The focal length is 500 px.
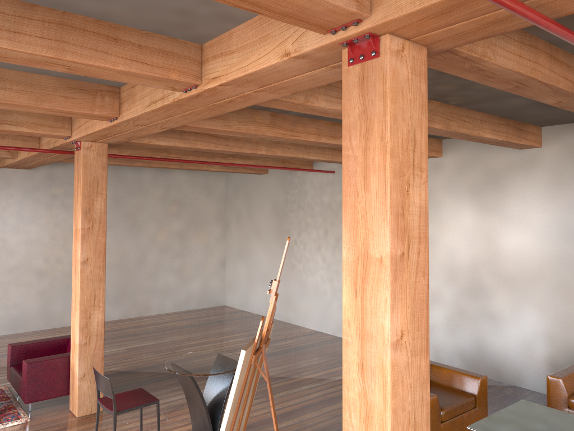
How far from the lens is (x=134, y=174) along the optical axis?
10832 mm

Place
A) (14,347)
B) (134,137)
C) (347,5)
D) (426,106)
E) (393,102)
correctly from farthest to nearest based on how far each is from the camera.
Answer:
(14,347)
(134,137)
(426,106)
(393,102)
(347,5)

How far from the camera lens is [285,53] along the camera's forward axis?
2594mm

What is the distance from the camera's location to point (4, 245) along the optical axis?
922 cm

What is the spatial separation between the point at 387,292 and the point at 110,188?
9319 millimetres

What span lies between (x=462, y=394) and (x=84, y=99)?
463 centimetres

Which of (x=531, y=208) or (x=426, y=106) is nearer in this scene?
(x=426, y=106)

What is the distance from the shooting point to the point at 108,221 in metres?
10.4

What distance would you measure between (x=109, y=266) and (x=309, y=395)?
19.4 feet

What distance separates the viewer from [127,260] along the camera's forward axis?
420 inches

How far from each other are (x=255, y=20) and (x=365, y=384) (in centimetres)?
200

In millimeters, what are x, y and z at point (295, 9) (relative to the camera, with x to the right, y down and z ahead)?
(34, -757, 2060)

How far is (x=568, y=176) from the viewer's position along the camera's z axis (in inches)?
241

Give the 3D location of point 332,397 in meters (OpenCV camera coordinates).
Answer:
(0.56, 2.53, 6.13)

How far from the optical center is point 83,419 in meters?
5.46

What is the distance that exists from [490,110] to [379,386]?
406 cm

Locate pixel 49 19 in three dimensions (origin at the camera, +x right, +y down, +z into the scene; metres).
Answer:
(-1.29, -0.94, 2.69)

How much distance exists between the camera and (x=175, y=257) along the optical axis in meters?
11.4

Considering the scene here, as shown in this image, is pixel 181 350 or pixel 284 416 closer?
pixel 284 416

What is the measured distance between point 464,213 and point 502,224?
1.91 ft

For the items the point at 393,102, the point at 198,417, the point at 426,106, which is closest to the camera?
the point at 393,102

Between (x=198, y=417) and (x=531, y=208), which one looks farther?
(x=531, y=208)

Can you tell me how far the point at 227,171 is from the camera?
33.8 ft
